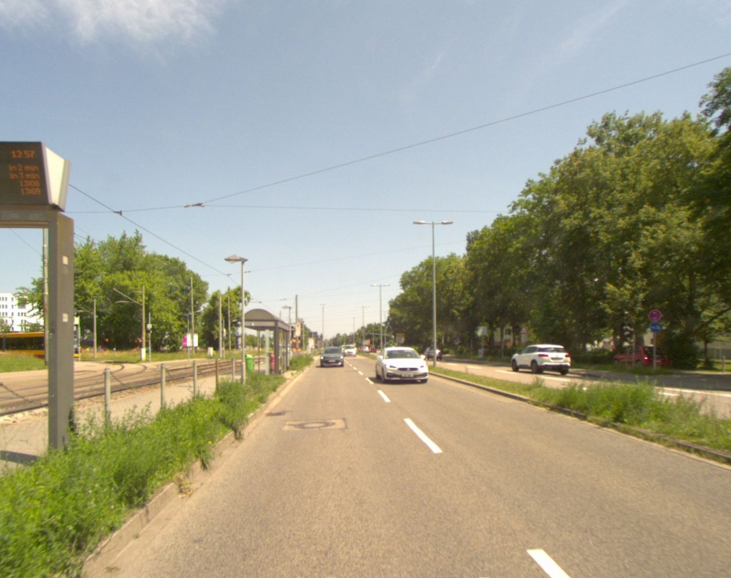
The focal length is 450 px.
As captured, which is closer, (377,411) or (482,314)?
(377,411)

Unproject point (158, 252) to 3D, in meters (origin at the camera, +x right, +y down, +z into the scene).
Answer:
(-36.02, -6.10, 77.54)

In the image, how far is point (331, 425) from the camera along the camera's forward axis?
9.16 meters

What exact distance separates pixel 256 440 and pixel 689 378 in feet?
72.7

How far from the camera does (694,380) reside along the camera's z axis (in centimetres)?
2100

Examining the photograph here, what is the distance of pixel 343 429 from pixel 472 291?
5405 centimetres

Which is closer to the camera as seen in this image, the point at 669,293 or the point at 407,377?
the point at 407,377

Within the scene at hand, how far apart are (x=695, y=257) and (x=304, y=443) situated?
27807 mm

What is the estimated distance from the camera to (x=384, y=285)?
2142 inches

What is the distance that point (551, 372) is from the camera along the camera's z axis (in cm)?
2403

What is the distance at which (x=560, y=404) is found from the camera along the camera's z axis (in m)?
9.99

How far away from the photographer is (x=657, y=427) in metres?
7.64

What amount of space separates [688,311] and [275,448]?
1211 inches

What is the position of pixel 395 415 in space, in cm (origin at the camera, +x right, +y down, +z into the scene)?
(68, 293, 1027)

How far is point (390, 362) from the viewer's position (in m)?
19.1

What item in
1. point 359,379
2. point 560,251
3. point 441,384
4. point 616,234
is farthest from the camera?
point 560,251

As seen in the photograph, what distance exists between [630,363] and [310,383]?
19.2 metres

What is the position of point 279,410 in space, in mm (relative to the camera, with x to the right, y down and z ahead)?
(-2277, 3198, 11491)

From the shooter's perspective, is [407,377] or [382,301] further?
[382,301]

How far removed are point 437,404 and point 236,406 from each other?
5.97 metres

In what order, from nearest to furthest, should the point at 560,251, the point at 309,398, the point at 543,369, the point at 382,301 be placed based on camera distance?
1. the point at 309,398
2. the point at 543,369
3. the point at 560,251
4. the point at 382,301

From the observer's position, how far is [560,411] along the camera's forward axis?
32.2 feet

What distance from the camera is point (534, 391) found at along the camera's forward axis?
1333 centimetres
